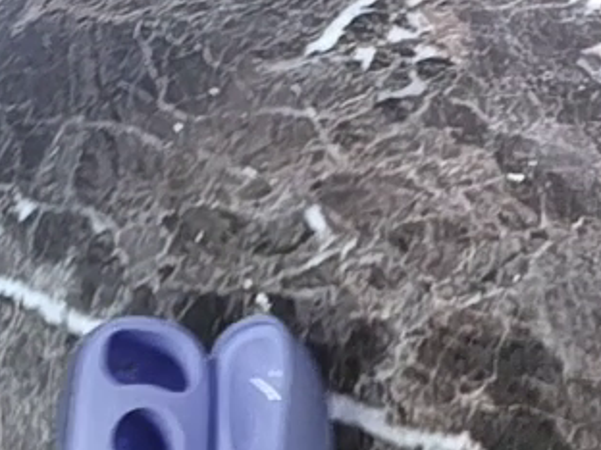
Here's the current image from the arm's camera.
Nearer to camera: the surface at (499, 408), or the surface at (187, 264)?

The surface at (499, 408) is in front.

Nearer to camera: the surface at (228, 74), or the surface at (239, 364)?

The surface at (239, 364) is in front.

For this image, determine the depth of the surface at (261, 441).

11.0 centimetres.

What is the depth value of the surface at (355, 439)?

Its depth is about 12.5 centimetres.

